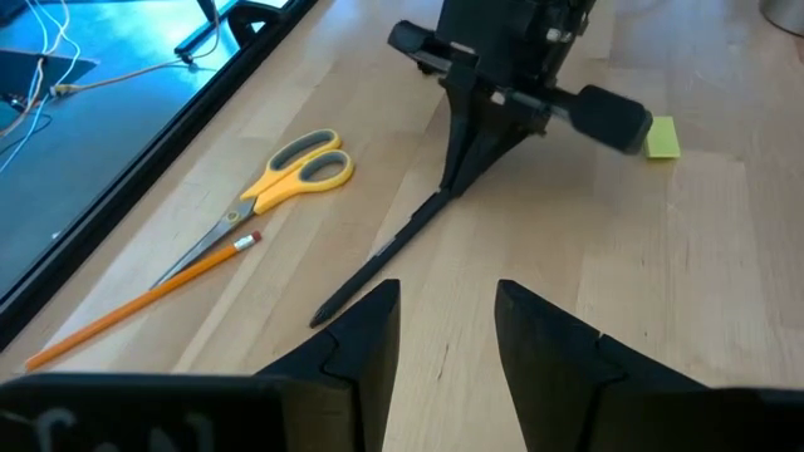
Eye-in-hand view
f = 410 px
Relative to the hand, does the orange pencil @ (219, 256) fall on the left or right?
left
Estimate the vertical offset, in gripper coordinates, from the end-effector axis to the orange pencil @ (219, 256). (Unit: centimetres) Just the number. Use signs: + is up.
-6.9
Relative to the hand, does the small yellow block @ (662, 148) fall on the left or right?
right
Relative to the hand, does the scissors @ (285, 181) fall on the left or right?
left
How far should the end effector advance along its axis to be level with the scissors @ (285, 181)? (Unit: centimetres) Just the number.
23.7
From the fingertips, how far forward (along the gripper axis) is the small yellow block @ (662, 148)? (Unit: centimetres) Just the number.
20.5
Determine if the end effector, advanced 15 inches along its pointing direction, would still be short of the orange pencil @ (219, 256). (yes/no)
no
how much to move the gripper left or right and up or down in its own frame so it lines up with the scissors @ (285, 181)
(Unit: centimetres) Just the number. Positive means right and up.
-11.1, -2.3
